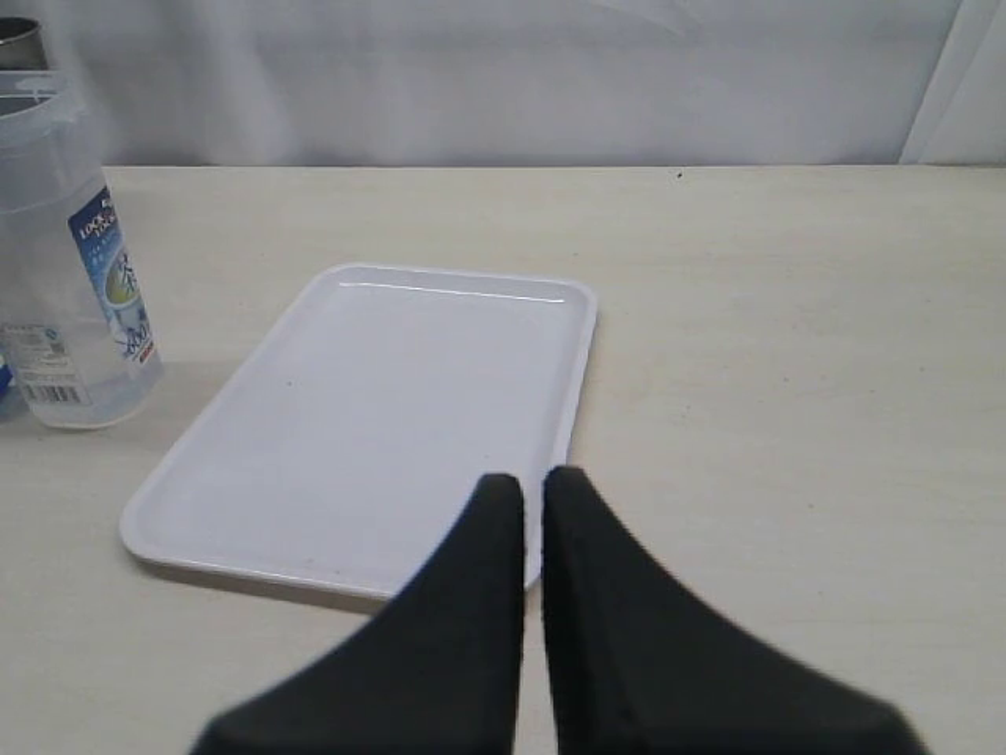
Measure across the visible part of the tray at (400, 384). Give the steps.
Real span: about 19.9 cm
Opposite edges: (213, 399), (566, 454)
Span in pixels = sqrt((566 - 213)^2 + (454 - 399)^2) = 357 px
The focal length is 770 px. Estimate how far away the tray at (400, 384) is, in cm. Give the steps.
Depth = focal length * real span / span in pixels = 770 * 19.9 / 357 = 42.9 cm
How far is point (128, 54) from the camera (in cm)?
69.2
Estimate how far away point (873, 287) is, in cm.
52.4
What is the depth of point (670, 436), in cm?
40.6
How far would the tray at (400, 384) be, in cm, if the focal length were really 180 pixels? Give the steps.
Depth = focal length * real span / span in pixels = 180 * 19.9 / 357 = 10.0 cm
